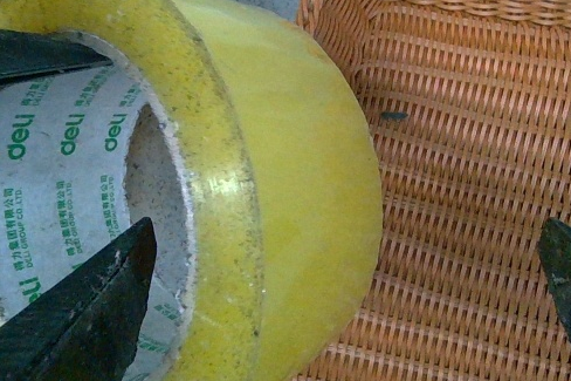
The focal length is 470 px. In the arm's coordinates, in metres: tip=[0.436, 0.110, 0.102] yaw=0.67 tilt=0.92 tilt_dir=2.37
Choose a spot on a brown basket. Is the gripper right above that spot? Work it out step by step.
Brown basket: pixel (500, 43)
Where the gripper would land: (335, 229)
Error right in the image ≈ 0.095 m
Error up in the image ≈ 0.149 m
Image right, in the arm's axes = (cos(yaw), sin(yaw)) = (cos(0.67), sin(0.67)) = (0.784, 0.621)
Image up, in the arm's axes = (-sin(yaw), cos(yaw)) = (-0.621, 0.784)
Move = error right × image right + error up × image up = 0.095 × (0.784, 0.621) + 0.149 × (-0.621, 0.784) = (-0.018, 0.176) m
Goal = tip + move = (0.436, 0.110) + (-0.018, 0.176) = (0.418, 0.286) m
Distance to move = √((-0.018)² + 0.176²) = 0.177 m
Lined up (within 0.02 m)? 0.177 ≥ 0.02, so no
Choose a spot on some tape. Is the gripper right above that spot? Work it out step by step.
Tape: pixel (221, 130)
Where the gripper would land: (335, 229)
Error right in the image ≈ -0.018 m
Error up in the image ≈ 0.013 m
Image right, in the arm's axes = (cos(yaw), sin(yaw)) = (cos(0.67), sin(0.67)) = (0.784, 0.621)
Image up, in the arm's axes = (-sin(yaw), cos(yaw)) = (-0.621, 0.784)
Move = error right × image right + error up × image up = -0.018 × (0.784, 0.621) + 0.013 × (-0.621, 0.784) = (-0.022, -0.001) m
Goal = tip + move = (0.436, 0.110) + (-0.022, -0.001) = (0.414, 0.109) m
Distance to move = √((-0.022)² + (-0.001)²) = 0.022 m
Lined up (within 0.02 m)? 0.022 ≥ 0.02, so no
